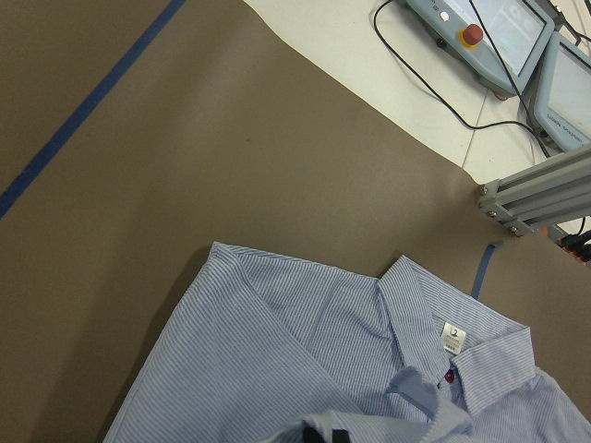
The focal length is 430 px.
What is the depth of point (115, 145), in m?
0.341
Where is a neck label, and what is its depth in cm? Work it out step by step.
Position in the image: (452, 335)
Edges: (446, 350), (457, 327)
Span in the image = sqrt((457 - 446)^2 + (350 - 327)^2) = 25 px
True span: about 2.6 cm
Depth = focal length * true span / span in the image = 430 * 2.6 / 25 = 44.7 cm
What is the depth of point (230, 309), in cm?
33.8
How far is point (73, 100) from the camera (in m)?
0.336
